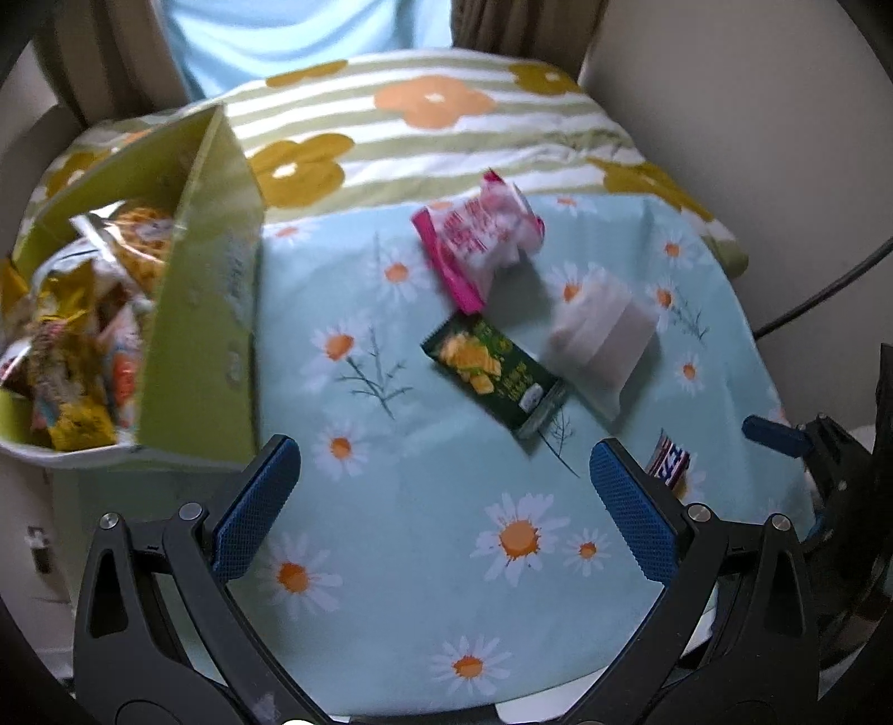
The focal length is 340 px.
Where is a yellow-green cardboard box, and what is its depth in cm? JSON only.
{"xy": [221, 192], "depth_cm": 17.4}
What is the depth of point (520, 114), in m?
0.686
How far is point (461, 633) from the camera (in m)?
0.157
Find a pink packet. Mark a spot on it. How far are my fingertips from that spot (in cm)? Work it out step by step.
Where the fingertips would meet: pixel (447, 432), depth ≈ 13.1 cm
Pink packet: pixel (481, 235), depth ≈ 23.5 cm
Forward = object depth − fingertip depth = 23.5 − 13.1 = 10.4 cm
Right of the fingertips ≈ 2.4 cm
Down from the fingertips ≈ -11.1 cm
Distance = √(forward² + right² + down²) = √(10.4² + 2.4² + (-11.1)²) = 15.4 cm
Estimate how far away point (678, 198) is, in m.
0.507
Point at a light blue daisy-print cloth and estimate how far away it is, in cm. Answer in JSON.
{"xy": [438, 562], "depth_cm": 17.9}
